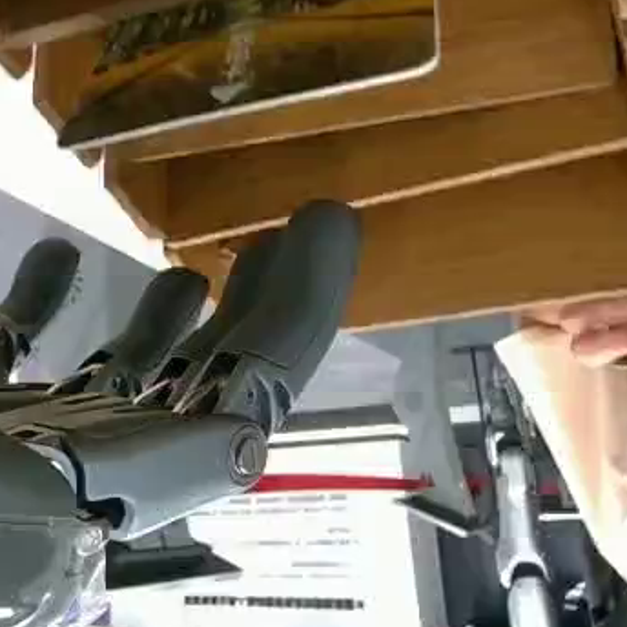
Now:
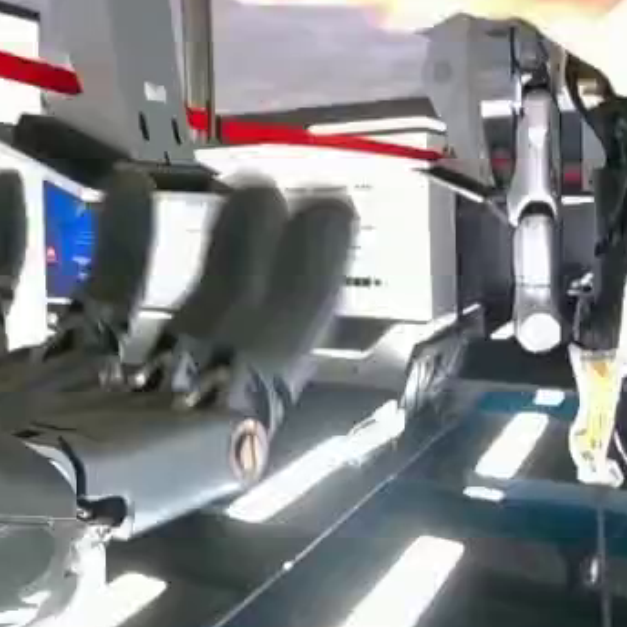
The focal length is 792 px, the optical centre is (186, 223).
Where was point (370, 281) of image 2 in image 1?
[354, 603]
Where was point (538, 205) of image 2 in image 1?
[528, 566]
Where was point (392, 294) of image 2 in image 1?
[380, 623]
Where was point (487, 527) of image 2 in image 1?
out of view
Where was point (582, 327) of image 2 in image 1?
out of view
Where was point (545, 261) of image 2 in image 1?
out of view
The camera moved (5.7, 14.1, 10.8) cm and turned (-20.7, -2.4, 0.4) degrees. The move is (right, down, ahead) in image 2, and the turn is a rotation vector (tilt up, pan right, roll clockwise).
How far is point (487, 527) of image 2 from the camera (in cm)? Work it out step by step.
Same point in image 1: out of view, so can't triangulate
Depth ≈ 402.4 cm
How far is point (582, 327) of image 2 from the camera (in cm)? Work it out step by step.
Same point in image 1: out of view, so can't triangulate
Depth ≈ 176.7 cm
